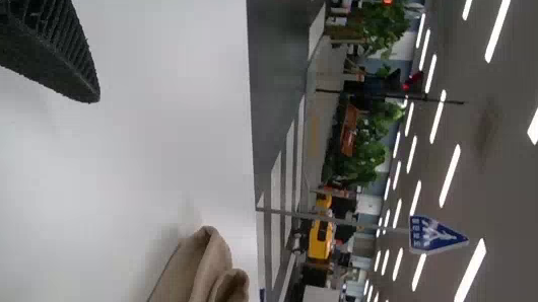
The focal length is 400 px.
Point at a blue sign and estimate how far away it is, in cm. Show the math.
Location: (434, 235)
Edge pixels: (409, 234), (463, 234)
Apparent size = 463 − 409 = 54 px
Physical size ≈ 45.0 cm
Depth = focal length × physical size / apparent size = 400 × 45.0 / 54 = 333.3 cm
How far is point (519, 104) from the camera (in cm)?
452.0
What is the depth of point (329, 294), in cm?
869.3
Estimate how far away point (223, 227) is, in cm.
59.2
